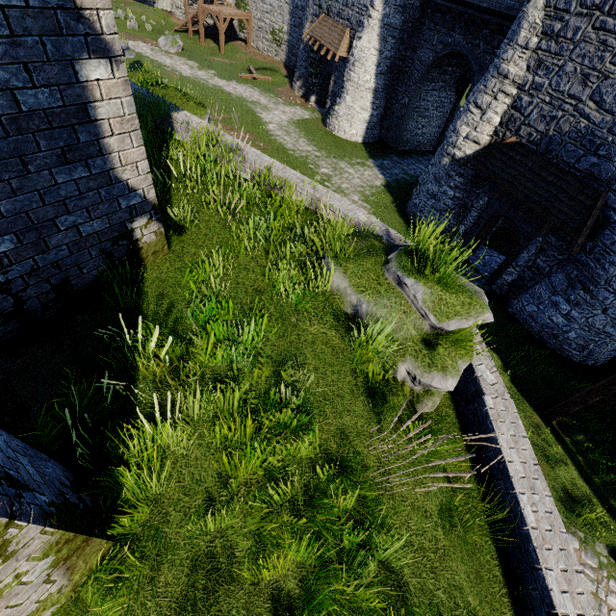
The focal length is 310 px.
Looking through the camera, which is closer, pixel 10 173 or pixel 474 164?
pixel 10 173

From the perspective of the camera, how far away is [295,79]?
28.1 meters

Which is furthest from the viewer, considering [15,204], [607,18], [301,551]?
[607,18]

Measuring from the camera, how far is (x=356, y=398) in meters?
4.38

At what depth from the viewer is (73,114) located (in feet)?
10.8

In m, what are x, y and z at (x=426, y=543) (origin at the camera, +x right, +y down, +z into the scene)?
(1.34, 2.65, 3.47)

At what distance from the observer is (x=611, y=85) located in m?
9.79

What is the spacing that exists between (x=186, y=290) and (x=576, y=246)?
493 inches

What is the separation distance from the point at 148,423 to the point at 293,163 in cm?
1916

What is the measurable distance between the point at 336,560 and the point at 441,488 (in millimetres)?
1609

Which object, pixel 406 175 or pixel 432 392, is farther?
pixel 406 175

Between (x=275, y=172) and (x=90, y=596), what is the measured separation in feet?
27.6

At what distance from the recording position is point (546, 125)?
1160cm

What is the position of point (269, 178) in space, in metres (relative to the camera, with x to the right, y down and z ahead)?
(-1.05, -3.48, 8.29)

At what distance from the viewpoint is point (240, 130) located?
21203 millimetres

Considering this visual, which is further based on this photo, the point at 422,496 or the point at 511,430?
the point at 511,430

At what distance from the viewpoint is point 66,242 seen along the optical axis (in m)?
3.98

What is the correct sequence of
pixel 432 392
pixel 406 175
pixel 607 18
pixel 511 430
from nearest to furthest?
pixel 511 430 < pixel 432 392 < pixel 607 18 < pixel 406 175

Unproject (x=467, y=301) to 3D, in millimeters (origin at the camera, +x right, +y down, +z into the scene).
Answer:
(2517, -99, 4867)

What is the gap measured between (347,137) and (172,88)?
519 inches

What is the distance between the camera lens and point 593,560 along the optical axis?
7.52m

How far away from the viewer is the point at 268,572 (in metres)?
3.03

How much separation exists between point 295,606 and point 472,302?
14.6ft
